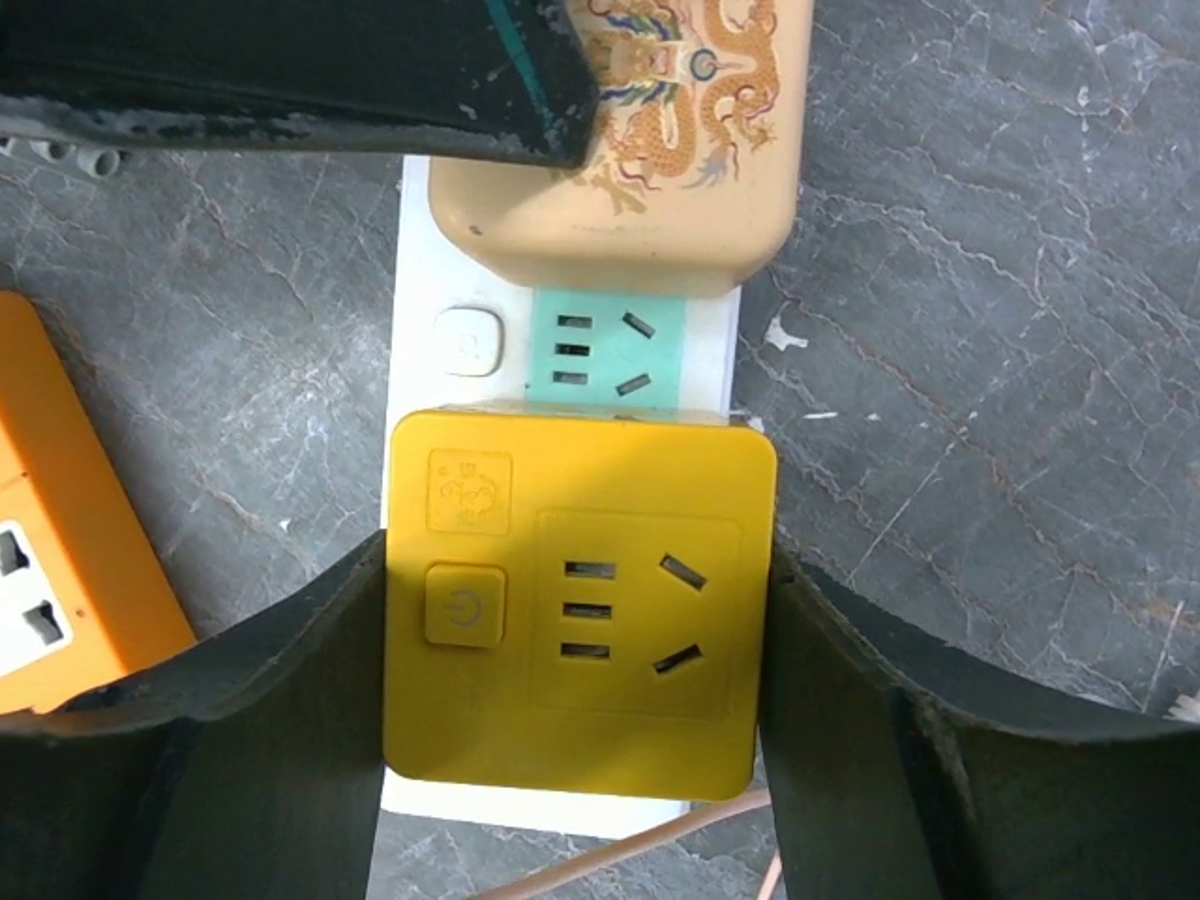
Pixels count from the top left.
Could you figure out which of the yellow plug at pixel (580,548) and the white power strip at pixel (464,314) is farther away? white power strip
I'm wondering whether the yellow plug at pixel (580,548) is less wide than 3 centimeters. no
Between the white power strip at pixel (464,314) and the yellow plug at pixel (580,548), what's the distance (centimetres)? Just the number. 7.5
